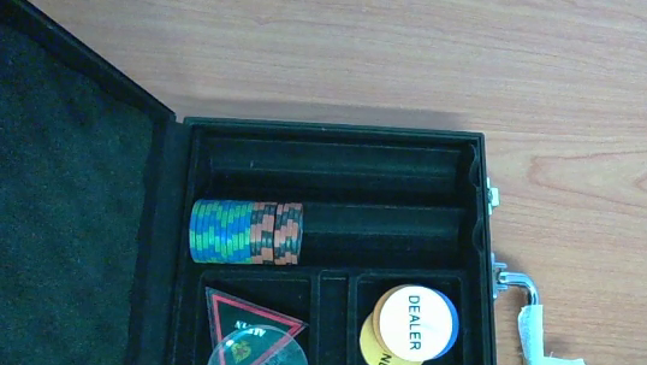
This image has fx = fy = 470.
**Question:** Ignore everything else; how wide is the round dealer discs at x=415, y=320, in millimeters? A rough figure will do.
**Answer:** 50 millimetres.

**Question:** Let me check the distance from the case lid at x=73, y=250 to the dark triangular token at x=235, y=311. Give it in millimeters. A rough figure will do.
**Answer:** 98 millimetres.

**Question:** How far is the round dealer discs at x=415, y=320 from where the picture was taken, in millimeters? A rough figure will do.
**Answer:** 300 millimetres.

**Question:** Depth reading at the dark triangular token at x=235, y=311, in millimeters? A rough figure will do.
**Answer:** 298 millimetres.

